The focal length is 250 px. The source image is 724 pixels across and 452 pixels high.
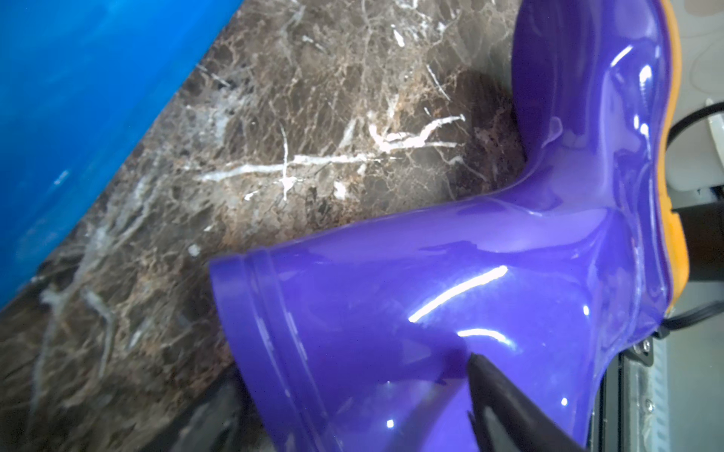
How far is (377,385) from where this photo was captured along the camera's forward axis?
8.4 centimetres

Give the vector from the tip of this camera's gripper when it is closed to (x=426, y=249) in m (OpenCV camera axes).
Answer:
(0.025, -0.042, 0.001)

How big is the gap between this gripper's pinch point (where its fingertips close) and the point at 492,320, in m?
0.054

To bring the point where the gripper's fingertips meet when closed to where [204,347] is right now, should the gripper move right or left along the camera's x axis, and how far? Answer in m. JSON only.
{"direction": "left", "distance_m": 0.058}

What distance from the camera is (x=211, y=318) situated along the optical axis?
9.7 centimetres

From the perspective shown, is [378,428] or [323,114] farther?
[323,114]

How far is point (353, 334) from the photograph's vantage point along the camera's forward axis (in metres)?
0.082

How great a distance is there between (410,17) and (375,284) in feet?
0.603

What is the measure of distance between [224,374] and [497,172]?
20.4 centimetres

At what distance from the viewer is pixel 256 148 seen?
0.115 m

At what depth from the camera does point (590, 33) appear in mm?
133

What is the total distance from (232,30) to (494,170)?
0.184 m

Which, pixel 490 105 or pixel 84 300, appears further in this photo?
pixel 490 105

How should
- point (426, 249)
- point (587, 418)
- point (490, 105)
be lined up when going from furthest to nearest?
point (490, 105), point (587, 418), point (426, 249)

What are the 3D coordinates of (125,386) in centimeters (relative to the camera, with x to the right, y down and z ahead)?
(-7.7, 5.0, 8.3)

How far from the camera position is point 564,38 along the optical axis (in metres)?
0.143

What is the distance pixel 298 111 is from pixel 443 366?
124 mm

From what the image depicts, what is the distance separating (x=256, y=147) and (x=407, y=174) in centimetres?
8.5

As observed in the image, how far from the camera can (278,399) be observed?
0.245 ft

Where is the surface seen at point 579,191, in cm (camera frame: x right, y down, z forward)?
(11.2, -1.7, 12.9)

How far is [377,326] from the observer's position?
8.4 cm

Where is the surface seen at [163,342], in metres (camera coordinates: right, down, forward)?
(-0.069, 0.039, 0.089)

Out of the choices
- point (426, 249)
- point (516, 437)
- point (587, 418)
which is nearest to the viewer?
point (516, 437)

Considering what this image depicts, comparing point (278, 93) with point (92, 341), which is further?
point (278, 93)

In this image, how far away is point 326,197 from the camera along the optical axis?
12.7 centimetres

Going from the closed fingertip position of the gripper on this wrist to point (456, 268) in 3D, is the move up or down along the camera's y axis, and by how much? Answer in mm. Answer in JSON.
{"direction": "up", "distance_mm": 35}

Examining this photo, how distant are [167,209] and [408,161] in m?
0.123
